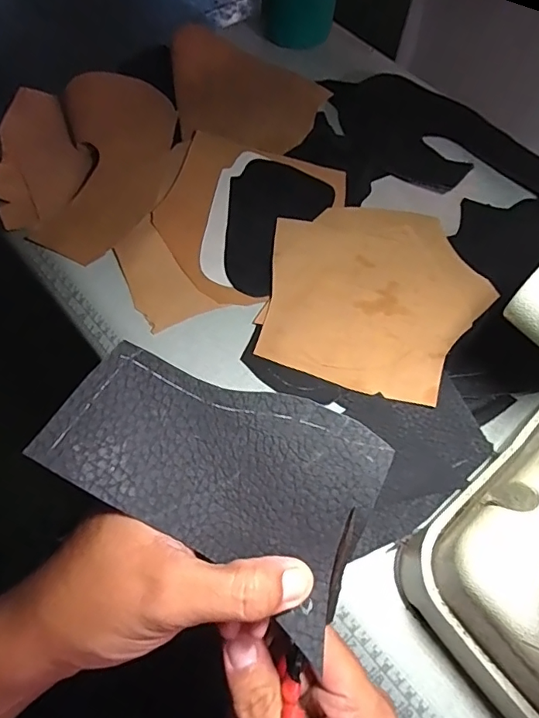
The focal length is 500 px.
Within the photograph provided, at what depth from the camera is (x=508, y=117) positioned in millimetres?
1102

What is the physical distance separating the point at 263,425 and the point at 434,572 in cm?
15.1

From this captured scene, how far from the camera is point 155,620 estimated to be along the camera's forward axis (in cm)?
20.1

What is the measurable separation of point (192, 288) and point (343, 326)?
0.138 metres

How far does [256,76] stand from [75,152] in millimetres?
216

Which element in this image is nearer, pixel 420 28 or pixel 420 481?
pixel 420 481

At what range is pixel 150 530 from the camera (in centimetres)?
21.9

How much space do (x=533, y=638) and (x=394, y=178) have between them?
41.5 cm

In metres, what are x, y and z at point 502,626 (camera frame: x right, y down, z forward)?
(0.115, 0.132, 0.248)

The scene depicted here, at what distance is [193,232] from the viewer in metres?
0.464

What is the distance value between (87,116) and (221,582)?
1.597ft

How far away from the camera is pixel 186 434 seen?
0.233m

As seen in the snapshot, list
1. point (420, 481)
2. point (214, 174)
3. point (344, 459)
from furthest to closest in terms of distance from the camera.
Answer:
point (214, 174), point (420, 481), point (344, 459)

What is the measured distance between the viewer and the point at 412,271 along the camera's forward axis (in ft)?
1.477

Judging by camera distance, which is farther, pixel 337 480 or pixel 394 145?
pixel 394 145

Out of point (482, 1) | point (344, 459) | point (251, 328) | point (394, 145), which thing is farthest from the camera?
point (482, 1)

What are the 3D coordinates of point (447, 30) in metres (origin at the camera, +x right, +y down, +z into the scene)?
(0.398, -0.736, 1.127)

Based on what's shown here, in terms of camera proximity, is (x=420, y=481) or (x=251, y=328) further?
(x=251, y=328)

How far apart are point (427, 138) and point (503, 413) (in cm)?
34.1

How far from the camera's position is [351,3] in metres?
1.198

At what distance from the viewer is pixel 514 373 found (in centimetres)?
40.4

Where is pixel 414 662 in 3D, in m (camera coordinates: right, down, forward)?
(0.093, 0.195, 0.323)

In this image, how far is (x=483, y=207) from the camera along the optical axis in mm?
517
